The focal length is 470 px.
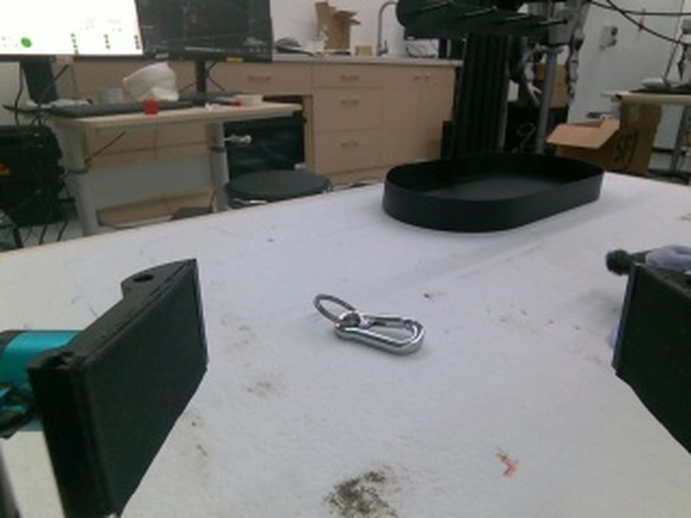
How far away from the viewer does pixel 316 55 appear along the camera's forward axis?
111.11 inches

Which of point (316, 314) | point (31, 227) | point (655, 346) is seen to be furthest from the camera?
point (31, 227)

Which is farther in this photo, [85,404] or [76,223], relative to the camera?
[76,223]

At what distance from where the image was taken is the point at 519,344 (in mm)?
247

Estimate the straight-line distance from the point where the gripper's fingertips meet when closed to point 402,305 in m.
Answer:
0.177

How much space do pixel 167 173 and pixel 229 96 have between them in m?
0.438

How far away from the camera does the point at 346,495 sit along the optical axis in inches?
6.31

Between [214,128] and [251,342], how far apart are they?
196.2 centimetres

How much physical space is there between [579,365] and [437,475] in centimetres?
10.5

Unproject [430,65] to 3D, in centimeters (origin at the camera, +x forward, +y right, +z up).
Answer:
(329.3, 60.7, 137.0)

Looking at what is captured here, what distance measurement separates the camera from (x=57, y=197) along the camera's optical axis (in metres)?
2.276

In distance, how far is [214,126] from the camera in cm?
204.6

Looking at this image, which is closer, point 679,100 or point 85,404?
point 85,404

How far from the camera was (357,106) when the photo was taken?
10.089ft

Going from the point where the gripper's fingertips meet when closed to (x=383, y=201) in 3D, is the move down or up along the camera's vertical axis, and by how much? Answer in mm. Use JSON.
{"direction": "up", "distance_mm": 65}

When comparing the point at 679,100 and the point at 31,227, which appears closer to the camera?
the point at 679,100

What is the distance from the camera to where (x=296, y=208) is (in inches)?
18.92

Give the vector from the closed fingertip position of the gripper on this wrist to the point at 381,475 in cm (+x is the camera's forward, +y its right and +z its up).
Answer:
(5.5, -0.1, -7.1)

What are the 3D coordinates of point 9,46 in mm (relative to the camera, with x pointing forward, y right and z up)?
(1368, -960, 609)

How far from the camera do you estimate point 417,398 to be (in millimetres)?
207

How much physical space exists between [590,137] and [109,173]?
205.8 cm

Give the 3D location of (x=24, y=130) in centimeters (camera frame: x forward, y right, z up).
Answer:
(214.6, -143.9, 57.8)

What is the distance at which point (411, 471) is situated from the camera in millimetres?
169

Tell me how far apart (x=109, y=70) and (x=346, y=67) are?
1.453 m

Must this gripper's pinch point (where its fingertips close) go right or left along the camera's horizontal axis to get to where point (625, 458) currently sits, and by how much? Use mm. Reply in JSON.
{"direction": "right", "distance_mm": 92}

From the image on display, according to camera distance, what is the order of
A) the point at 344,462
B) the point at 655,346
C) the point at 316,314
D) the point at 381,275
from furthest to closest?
the point at 381,275, the point at 316,314, the point at 344,462, the point at 655,346

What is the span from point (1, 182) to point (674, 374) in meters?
2.635
